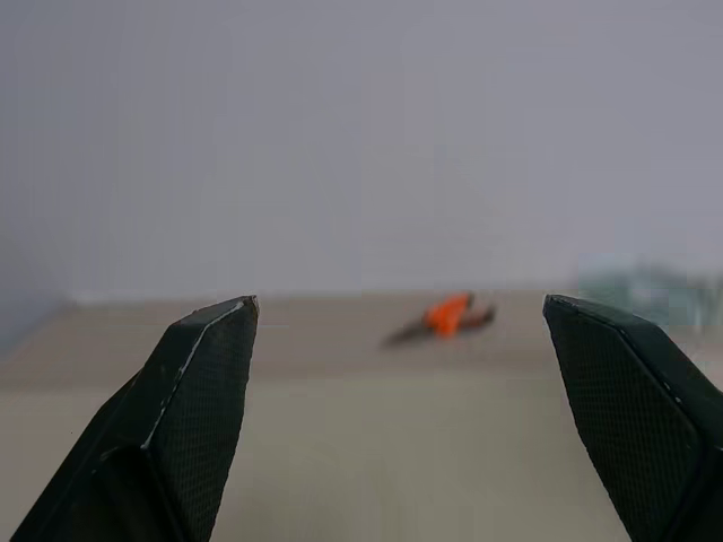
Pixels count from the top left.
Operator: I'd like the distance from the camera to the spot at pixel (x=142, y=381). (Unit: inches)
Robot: 2.5 inches
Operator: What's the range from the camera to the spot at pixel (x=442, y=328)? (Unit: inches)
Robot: 21.4 inches
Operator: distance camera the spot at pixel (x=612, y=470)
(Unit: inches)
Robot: 3.0 inches
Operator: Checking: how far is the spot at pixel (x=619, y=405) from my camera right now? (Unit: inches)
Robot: 2.9 inches
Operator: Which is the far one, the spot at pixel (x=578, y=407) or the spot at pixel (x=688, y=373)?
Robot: the spot at pixel (x=578, y=407)
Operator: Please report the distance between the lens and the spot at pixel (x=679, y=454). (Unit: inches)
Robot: 2.4 inches
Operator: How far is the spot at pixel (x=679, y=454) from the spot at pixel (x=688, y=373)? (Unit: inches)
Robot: 0.5 inches
